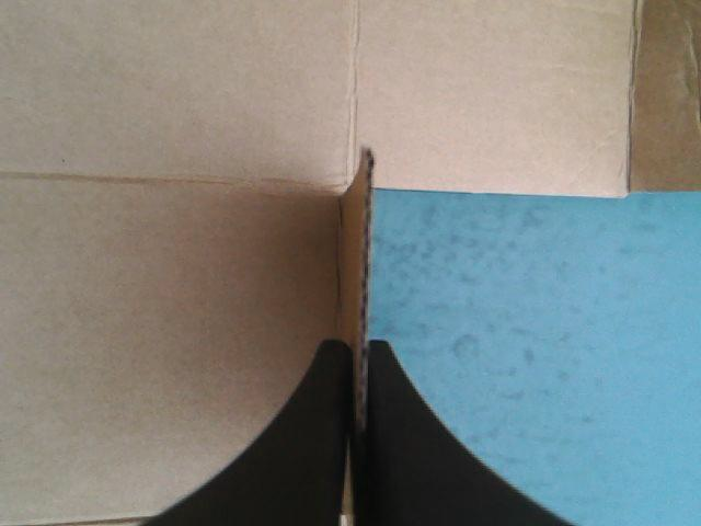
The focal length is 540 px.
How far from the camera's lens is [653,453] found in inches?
7.92

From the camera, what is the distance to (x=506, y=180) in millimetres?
181

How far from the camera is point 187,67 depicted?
15.6 centimetres

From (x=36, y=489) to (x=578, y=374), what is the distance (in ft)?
0.572

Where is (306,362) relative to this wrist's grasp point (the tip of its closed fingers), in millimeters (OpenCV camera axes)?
(-15, 6, 45)

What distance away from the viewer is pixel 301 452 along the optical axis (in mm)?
76

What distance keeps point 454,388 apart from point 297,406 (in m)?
0.105

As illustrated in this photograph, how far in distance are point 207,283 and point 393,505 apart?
109mm

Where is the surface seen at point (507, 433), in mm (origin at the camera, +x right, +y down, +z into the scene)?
(54, 67, 187)

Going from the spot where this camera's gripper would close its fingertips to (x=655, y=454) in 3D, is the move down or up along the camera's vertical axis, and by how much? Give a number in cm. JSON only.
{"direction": "down", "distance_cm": 4.8}

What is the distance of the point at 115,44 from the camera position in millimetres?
151

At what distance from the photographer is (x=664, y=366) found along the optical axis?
0.200 meters

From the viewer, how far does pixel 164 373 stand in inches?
6.23

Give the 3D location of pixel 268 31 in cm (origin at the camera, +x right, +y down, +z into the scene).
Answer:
(-2.4, -6.1, 16.1)

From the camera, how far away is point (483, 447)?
0.185m

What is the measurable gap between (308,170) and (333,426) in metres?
0.096

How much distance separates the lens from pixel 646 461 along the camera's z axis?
0.659ft

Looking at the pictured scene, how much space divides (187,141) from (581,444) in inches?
6.61

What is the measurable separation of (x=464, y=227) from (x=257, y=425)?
3.57 inches

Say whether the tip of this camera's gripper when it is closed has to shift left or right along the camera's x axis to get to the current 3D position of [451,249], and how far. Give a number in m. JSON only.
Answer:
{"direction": "right", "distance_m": 0.033}

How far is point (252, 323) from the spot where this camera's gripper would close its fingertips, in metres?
0.051

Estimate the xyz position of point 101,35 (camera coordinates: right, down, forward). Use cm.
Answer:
(-6.8, -5.5, 15.0)
